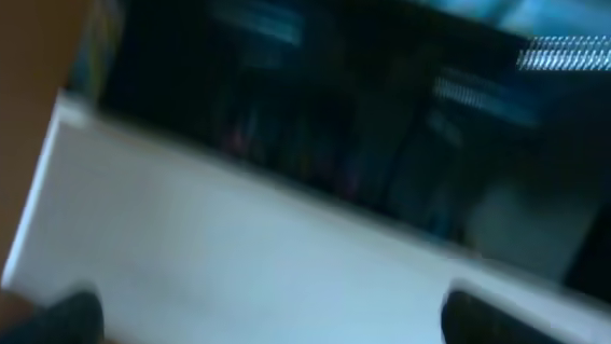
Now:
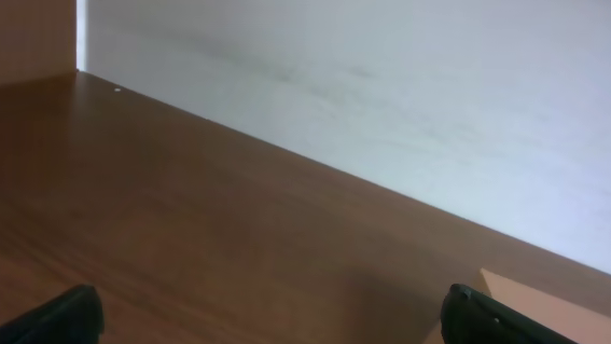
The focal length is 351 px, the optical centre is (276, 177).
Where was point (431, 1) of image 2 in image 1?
[321, 259]
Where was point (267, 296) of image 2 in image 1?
out of view
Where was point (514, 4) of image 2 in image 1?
[381, 268]
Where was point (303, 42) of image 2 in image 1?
[219, 279]
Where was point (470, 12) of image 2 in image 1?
[350, 269]
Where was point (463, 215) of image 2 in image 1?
out of view
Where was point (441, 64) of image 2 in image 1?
[332, 307]
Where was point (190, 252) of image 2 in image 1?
out of view
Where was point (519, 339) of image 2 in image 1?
on the gripper
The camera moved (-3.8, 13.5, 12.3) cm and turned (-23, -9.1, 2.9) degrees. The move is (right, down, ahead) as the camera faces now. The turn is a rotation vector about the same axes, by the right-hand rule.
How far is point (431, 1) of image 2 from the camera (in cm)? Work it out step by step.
Match in image 1: (321, 259)
Lens distortion: small
Without the rotation = (321, 259) rotated by (23, 9.1, -2.9) degrees = (380, 112)
Disparity in y = 112 - 1 = 111 px
Pixels from centre = 112 - 177 = -65 px
Depth = (focal length * move down - pixels from centre * move ahead) / disparity = (351 * 13.5 - (-65) * 12.3) / 111 = (4738.5 - (-799.5)) / 111 = 5538 / 111 = 49.9 cm
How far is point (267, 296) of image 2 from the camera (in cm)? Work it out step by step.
Match in image 1: out of view, so can't triangulate
Estimated depth ≈ 33.0 cm
